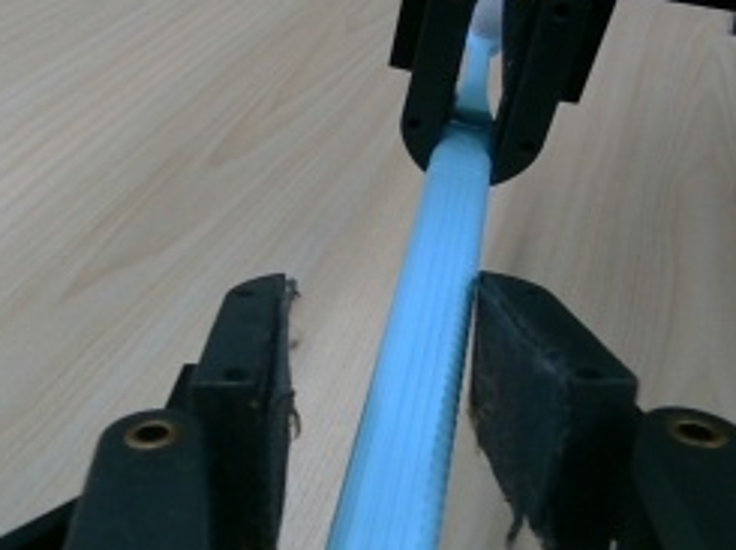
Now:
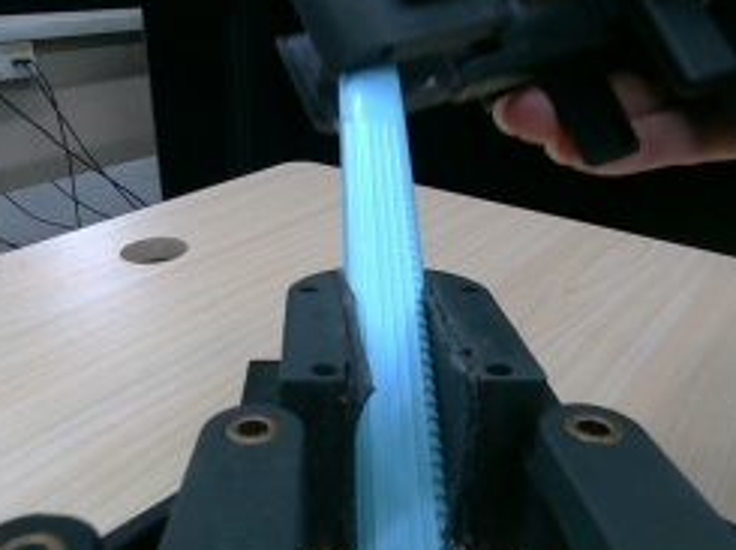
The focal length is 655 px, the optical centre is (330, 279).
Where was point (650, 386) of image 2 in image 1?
hidden
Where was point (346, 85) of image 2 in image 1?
moved
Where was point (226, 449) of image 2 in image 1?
on the gripper
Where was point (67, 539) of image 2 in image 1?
on the gripper
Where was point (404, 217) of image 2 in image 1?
moved
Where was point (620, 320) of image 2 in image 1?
hidden
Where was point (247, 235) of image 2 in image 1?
out of view
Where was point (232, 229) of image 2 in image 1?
out of view
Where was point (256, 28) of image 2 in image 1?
out of view
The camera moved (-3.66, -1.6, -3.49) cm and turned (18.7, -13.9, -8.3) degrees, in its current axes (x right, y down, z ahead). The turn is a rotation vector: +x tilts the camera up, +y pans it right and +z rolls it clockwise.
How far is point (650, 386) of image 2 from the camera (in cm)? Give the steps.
In image 1: hidden, so can't triangulate
Estimated depth ≈ 32.4 cm
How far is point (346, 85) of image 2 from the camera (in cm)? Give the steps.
In image 1: it moved, so can't triangulate
Estimated depth ≈ 14.0 cm
